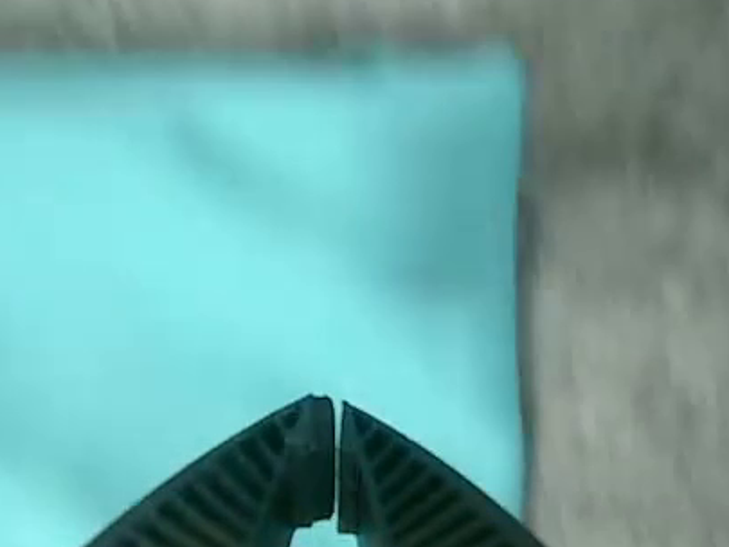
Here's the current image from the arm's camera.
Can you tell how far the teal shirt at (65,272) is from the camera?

18.7 cm

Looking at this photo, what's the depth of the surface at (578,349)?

17.5 cm

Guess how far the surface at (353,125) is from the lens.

17.4 cm

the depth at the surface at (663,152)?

16.7 cm

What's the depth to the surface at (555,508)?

18.2 cm

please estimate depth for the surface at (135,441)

19.1 cm

